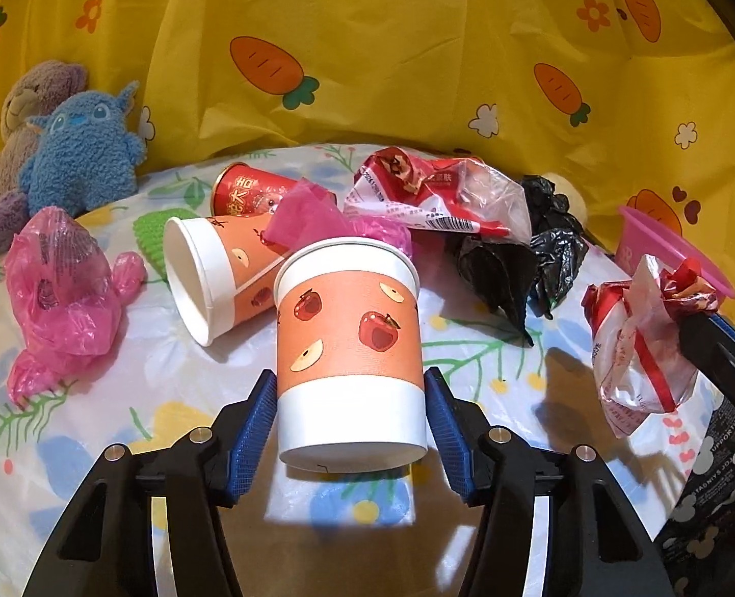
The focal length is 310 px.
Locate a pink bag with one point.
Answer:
(64, 291)

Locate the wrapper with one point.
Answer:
[635,352]

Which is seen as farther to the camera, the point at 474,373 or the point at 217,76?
the point at 217,76

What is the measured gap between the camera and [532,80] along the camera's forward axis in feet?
1.439

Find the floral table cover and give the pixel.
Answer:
(57, 455)

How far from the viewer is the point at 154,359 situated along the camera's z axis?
0.145m

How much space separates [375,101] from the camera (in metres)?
0.406

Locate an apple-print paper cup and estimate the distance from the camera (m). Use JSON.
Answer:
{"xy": [349, 332], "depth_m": 0.104}

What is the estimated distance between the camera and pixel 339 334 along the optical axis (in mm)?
103

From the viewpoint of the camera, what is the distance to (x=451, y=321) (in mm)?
199

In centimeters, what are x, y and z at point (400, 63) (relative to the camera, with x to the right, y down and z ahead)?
(5.3, -33.8, 35.2)

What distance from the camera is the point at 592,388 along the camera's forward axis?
165 millimetres

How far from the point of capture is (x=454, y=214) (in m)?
0.206

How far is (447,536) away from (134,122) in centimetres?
56.0

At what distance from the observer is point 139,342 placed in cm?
15.1

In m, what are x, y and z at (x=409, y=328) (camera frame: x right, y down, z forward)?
(0.016, 0.011, 0.115)

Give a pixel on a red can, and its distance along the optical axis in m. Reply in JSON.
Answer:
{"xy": [247, 191], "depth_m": 0.200}

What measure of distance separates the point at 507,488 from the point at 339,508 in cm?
7.6

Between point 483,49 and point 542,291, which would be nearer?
point 542,291

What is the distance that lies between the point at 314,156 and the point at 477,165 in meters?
0.271

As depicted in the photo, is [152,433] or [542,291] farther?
[542,291]

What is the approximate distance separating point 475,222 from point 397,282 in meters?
0.083
